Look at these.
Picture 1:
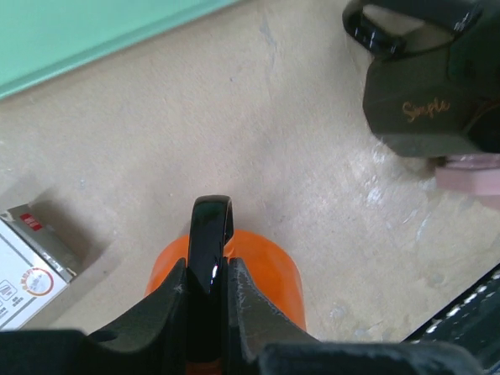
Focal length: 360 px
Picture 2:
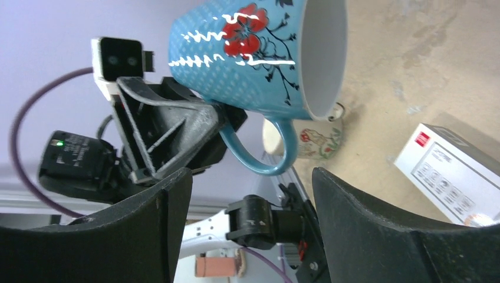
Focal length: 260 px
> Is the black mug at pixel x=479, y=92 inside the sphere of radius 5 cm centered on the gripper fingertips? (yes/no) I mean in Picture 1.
No
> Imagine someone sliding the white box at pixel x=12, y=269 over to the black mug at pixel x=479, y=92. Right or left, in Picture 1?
Right
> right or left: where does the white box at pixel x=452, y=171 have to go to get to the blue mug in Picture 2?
Left
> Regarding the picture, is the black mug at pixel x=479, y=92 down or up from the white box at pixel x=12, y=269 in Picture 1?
Up
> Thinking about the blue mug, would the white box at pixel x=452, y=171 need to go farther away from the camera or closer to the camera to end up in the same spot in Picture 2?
Closer
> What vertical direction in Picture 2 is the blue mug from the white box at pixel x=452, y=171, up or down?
Up
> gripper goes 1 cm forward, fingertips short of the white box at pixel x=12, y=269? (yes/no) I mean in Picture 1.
Yes
